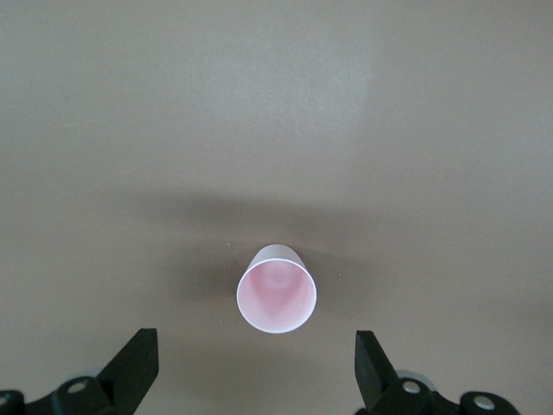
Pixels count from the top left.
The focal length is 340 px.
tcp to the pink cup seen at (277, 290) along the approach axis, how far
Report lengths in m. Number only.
0.231

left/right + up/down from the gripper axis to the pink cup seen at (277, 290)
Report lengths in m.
0.008 to the right, 0.052 down

